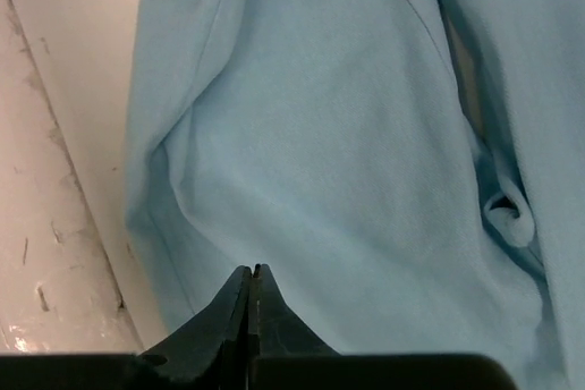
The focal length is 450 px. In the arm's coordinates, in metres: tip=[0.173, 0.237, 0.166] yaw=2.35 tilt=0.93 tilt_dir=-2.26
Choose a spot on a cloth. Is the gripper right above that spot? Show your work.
Cloth: at (304, 143)
Spot straight below the gripper: (291, 257)
Offset right in the image: about 0.009 m
Offset up in the image: about 0.071 m
Image right, in the arm's axes = (cos(yaw), sin(yaw)) = (cos(2.35), sin(2.35)) = (-0.703, 0.711)
Image up, in the arm's axes = (-sin(yaw), cos(yaw)) = (-0.711, -0.703)
Move = offset right * image right + offset up * image up = 0.009 * (-0.703, 0.711) + 0.071 * (-0.711, -0.703) = (-0.057, -0.044) m
Target = tip + move = (0.173, 0.237) + (-0.057, -0.044) = (0.116, 0.193) m
Distance to move = sqrt((-0.057)^2 + (-0.044)^2) = 0.072 m
Lined up (within 0.02 m)? 0.072 >= 0.02, so no
